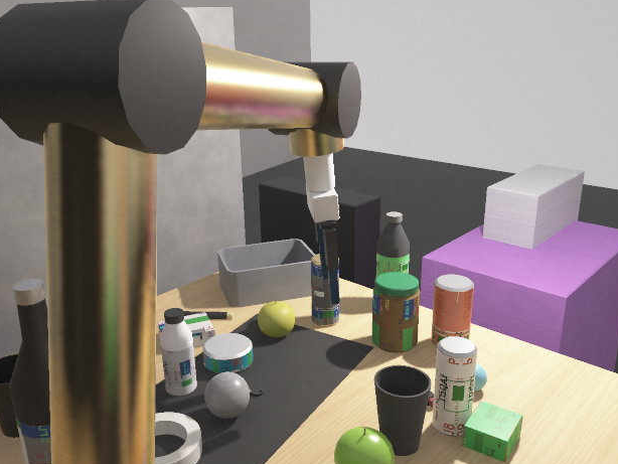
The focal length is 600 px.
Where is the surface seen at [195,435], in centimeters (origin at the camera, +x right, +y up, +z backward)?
(-15.5, -27.9, -81.3)

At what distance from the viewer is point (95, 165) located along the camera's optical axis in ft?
1.255

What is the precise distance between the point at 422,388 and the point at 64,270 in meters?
0.561

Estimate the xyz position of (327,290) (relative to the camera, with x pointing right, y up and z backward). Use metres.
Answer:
(0.034, -0.109, -1.117)

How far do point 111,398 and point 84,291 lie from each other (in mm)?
80

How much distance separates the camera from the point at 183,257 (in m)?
1.429

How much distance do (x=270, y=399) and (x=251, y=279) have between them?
1.094 feet

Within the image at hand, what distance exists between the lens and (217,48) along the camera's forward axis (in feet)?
1.717

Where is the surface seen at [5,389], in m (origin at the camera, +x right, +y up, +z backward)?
(-0.418, -0.217, -0.808)

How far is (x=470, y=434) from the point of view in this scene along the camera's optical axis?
0.816 m

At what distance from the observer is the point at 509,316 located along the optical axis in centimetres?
175.9

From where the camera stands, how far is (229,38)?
139.1 cm

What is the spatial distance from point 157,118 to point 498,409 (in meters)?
0.674

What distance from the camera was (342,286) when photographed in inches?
51.85

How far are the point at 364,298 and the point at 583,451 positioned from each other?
1.742 feet

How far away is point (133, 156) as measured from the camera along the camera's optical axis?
39.5 centimetres

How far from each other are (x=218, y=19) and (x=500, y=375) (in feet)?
3.148

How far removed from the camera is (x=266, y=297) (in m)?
1.239
